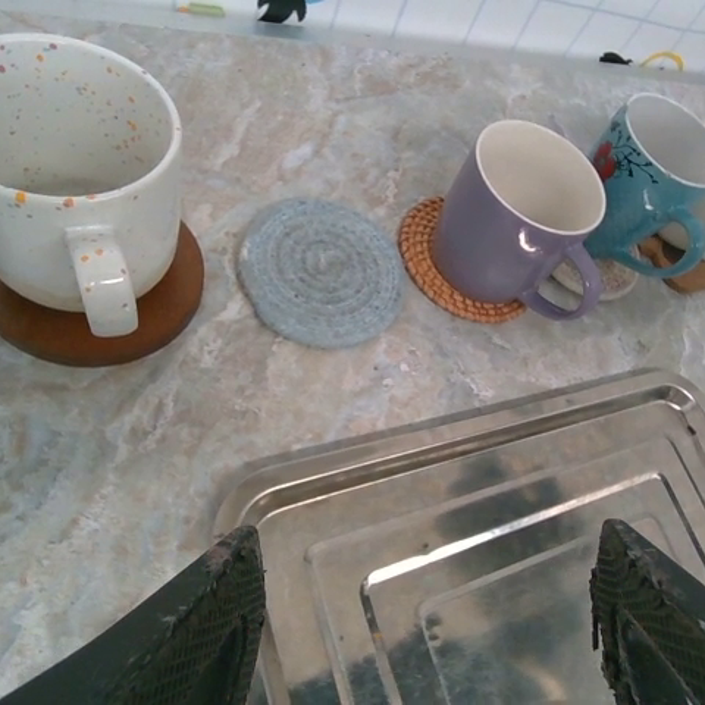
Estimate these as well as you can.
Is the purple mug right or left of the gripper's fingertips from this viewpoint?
right

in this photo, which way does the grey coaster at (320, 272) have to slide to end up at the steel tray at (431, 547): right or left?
right

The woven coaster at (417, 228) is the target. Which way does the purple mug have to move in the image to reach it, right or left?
left

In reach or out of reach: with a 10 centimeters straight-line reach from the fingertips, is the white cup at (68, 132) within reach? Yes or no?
no

